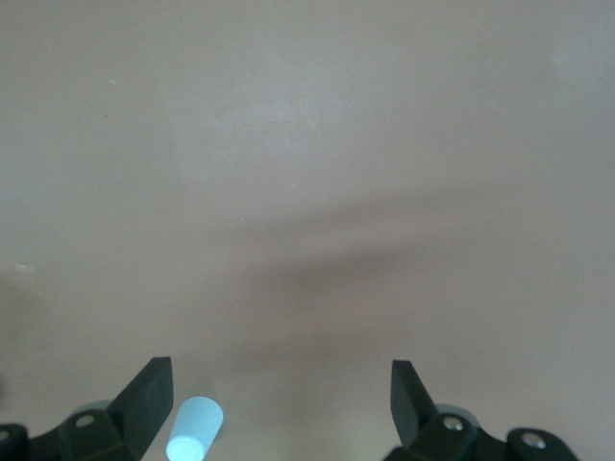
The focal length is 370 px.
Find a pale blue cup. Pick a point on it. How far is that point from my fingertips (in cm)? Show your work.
Where the fingertips would meet: at (285, 367), depth ≈ 16.4 cm
Pale blue cup: at (195, 427), depth ≈ 55.7 cm
Ahead = object depth − fingertip depth = 55.7 − 16.4 = 39.3 cm
Right of the fingertips ≈ -16.2 cm
Down from the fingertips ≈ 23.6 cm
Straight-line distance = √(ahead² + right² + down²) = √(39.3² + (-16.2)² + 23.6²) = 48.6 cm
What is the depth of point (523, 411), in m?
0.627
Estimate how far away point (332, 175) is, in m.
0.547
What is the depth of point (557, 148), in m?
0.539
